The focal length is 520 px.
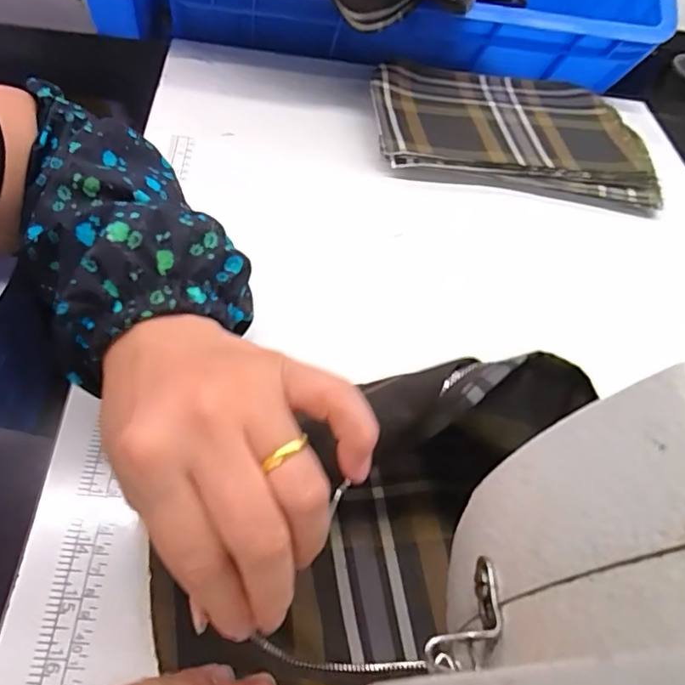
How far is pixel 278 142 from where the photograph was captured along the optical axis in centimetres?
50.3

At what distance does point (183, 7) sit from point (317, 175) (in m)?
0.220

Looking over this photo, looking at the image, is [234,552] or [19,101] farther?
[19,101]

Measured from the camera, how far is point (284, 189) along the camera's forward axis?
508 mm

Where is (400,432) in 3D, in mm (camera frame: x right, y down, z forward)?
(25, 42, 242)

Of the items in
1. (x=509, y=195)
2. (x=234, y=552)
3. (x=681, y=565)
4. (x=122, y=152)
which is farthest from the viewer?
(x=509, y=195)

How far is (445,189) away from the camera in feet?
1.621

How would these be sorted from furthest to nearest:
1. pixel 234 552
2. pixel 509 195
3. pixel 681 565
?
1. pixel 509 195
2. pixel 234 552
3. pixel 681 565

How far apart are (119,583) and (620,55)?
68.1 cm

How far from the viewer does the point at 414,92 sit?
1.768ft

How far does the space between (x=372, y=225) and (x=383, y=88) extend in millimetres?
132

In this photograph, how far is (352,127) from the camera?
51.3 cm

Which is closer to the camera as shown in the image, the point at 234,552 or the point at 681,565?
the point at 681,565

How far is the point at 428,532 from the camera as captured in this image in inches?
11.26

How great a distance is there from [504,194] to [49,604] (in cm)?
47.1

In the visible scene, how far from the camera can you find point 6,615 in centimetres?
21.9

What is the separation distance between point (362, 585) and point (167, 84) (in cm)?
46.9

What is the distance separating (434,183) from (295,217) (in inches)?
5.22

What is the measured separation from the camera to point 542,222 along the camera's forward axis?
1.678 feet

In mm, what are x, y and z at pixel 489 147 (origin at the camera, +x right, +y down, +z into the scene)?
(130, -177, 505)

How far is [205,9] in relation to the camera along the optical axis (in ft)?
1.707

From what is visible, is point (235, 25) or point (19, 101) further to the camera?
point (235, 25)

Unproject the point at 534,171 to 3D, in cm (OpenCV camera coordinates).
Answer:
(16.8, -15.3, 50.3)
